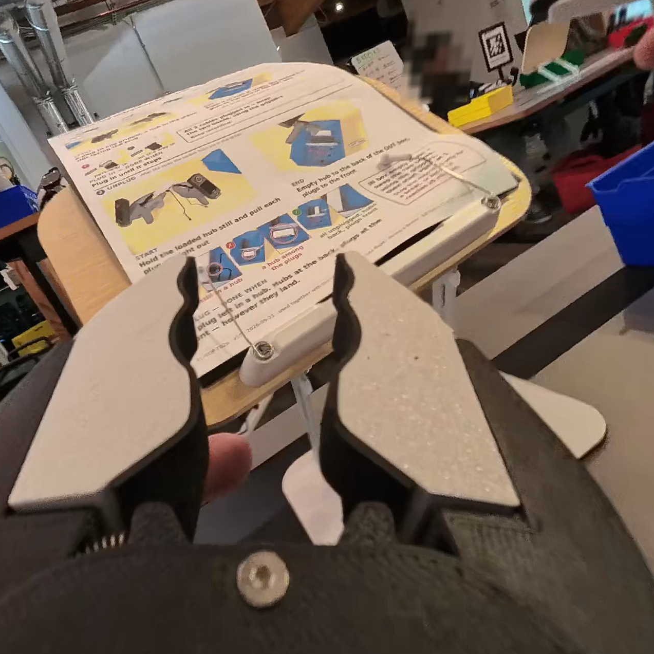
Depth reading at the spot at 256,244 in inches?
11.1 inches or so.
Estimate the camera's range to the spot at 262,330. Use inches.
Approximately 9.5 inches.
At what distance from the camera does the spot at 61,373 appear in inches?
Around 3.0 inches.
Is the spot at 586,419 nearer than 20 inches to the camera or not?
yes
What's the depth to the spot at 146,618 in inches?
I'd say 1.8 inches.
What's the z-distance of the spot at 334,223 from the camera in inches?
Around 11.7 inches.
